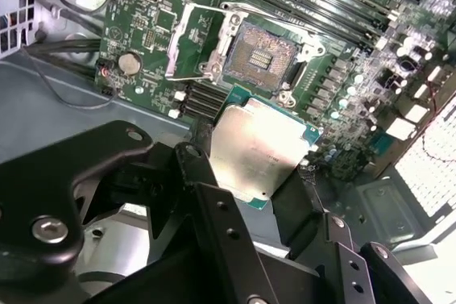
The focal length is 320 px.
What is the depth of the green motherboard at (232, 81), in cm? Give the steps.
Physical size: about 31.6 cm
Endpoints: (96, 81), (424, 81)
Apparent size = 424 - 96 = 328 px
Distance from the camera = focal length * physical size / apparent size = 320 * 31.6 / 328 = 30.8 cm
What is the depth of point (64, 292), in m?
0.062
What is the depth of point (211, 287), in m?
0.069
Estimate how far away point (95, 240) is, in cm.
42.2
